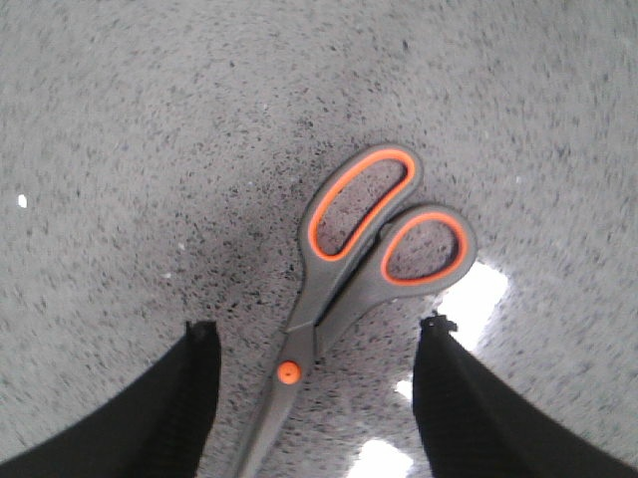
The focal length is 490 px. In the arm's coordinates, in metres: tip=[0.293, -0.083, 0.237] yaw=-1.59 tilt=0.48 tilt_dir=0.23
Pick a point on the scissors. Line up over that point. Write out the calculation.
Scissors: pixel (349, 281)
Going straight down, the gripper lands at: (342, 315)
Offset right in the image ≈ 0.004 m
Offset up in the image ≈ 0.016 m
Image right, in the arm's axes = (cos(yaw), sin(yaw)) = (cos(-1.59), sin(-1.59)) = (-0.019, -1.000)
Image up, in the arm's axes = (-sin(yaw), cos(yaw)) = (1.000, -0.019)
Move = offset right · image right + offset up · image up = 0.004 · (-0.019, -1.000) + 0.016 · (1.000, -0.019) = (0.016, -0.004) m
Target = tip + move = (0.293, -0.083) + (0.016, -0.004) = (0.309, -0.087) m
Length of the move = √(0.016² + (-0.004)²) = 0.016 m
Lined up already (within 0.02 m)? 0.016 < 0.02, so yes
